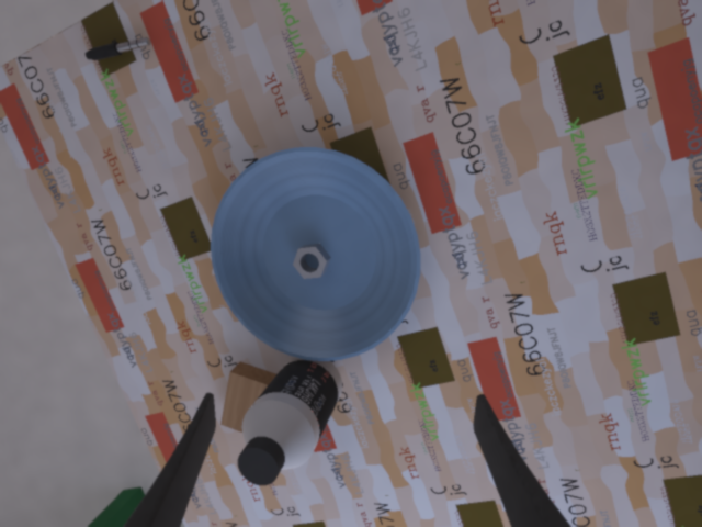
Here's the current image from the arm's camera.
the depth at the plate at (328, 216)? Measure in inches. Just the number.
15.0
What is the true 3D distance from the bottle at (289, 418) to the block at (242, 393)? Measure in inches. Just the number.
4.1
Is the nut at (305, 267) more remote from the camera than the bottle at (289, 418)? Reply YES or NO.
YES.
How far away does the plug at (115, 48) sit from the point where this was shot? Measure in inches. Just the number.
15.1
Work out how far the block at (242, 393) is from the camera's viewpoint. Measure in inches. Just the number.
16.7
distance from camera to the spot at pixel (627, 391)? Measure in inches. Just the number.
14.3
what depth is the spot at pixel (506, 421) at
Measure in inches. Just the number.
15.5
